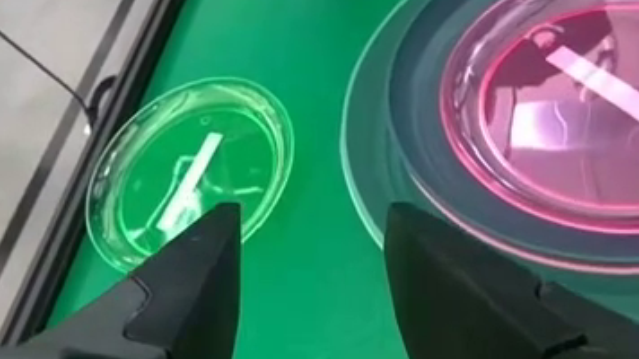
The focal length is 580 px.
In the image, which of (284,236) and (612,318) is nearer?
(612,318)

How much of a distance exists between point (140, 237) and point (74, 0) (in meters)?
2.172

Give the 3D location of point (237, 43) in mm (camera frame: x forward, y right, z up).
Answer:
(455, -66, 108)

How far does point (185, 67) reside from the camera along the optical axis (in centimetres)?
46.2

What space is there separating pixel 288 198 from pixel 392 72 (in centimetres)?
10.2

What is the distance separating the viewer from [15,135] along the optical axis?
1.915 m

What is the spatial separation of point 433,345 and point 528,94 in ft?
0.805

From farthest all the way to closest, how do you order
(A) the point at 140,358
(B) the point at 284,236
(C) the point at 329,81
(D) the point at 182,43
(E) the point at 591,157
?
(D) the point at 182,43 → (C) the point at 329,81 → (B) the point at 284,236 → (E) the point at 591,157 → (A) the point at 140,358

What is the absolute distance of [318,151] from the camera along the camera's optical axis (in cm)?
37.3

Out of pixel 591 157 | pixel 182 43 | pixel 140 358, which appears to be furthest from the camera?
pixel 182 43

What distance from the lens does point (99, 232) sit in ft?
1.278

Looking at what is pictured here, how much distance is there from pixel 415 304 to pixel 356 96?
0.812ft

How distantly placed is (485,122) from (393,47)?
0.245 feet

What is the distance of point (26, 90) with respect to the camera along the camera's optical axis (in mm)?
2028

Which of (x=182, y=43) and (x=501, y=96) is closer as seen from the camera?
(x=501, y=96)

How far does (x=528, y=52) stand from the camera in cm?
31.7

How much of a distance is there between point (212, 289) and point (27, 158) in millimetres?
1995

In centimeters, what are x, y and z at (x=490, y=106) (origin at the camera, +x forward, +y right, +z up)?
(30.6, 8.7, 3.8)

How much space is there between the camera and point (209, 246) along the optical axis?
3.29 inches

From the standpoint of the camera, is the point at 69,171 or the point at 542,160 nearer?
the point at 542,160

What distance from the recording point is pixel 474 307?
76mm

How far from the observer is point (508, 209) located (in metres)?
0.268

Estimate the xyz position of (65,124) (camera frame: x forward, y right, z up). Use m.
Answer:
(1.843, -0.841, 0.180)
